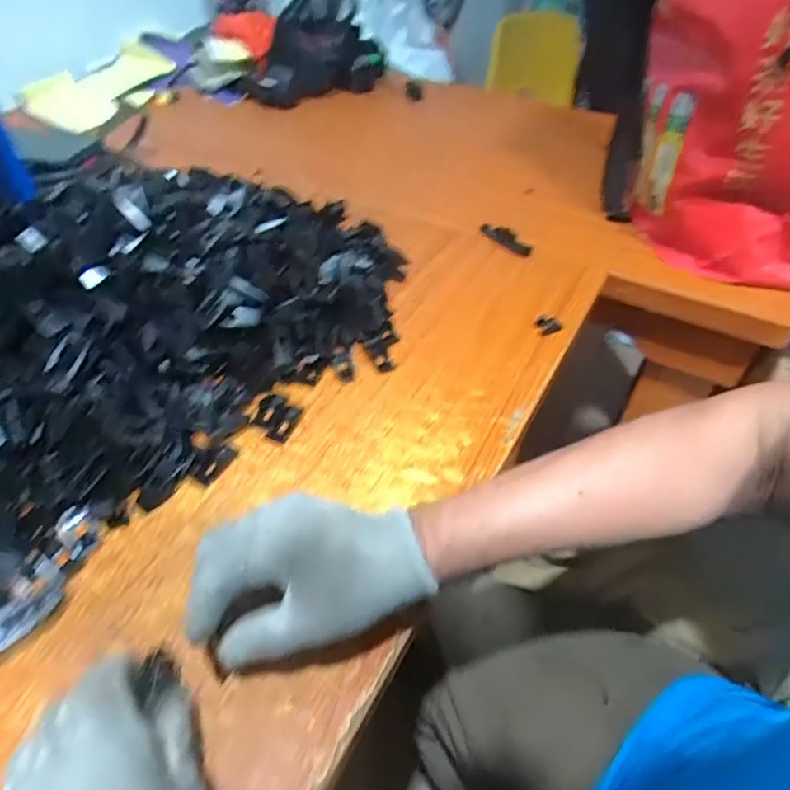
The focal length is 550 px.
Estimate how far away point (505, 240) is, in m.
0.643
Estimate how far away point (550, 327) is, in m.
0.535
